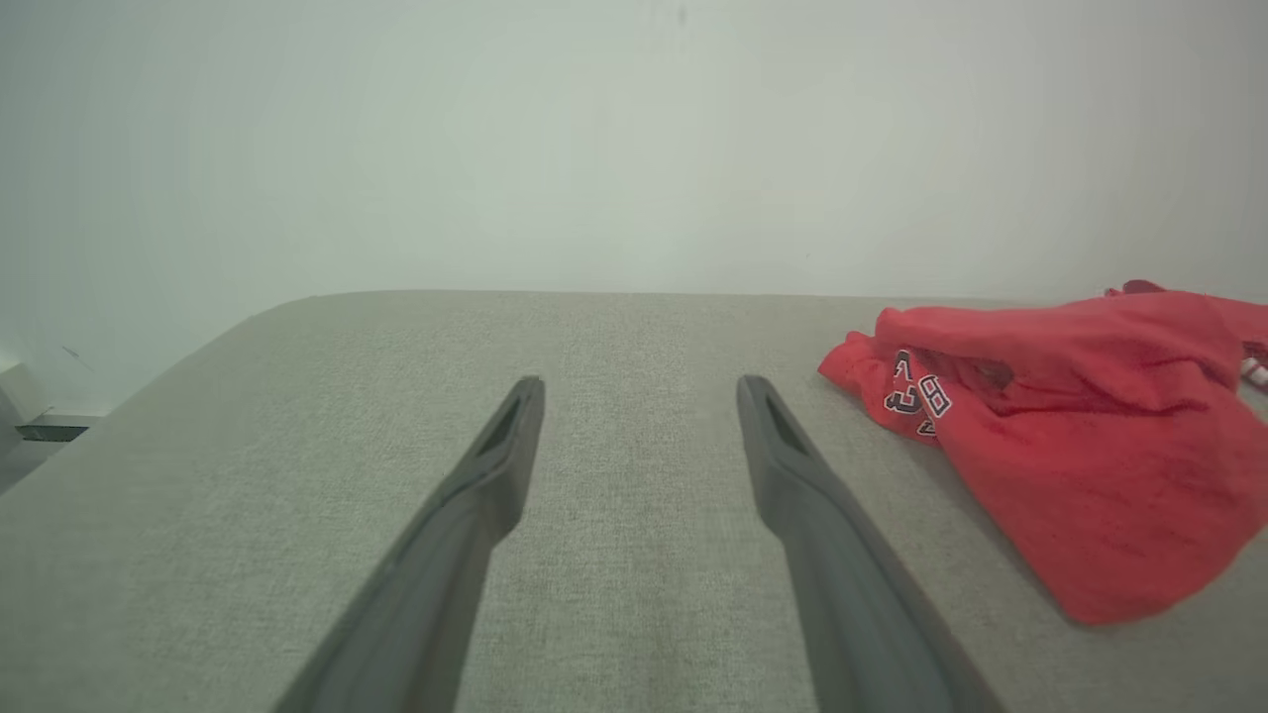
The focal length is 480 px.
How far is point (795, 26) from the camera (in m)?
0.502
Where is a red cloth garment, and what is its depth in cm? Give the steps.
Location: (1076, 404)
Opposite edges: (1040, 309), (1073, 618)
Apparent span = √((1073 − 1040)² + (618 − 309)²) = 311 px
Actual span ≈ 13.8 cm
Distance = focal length × actual span ÷ apparent span = 480 × 13.8 ÷ 311 = 21.3 cm
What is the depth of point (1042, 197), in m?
0.594
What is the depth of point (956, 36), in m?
0.507
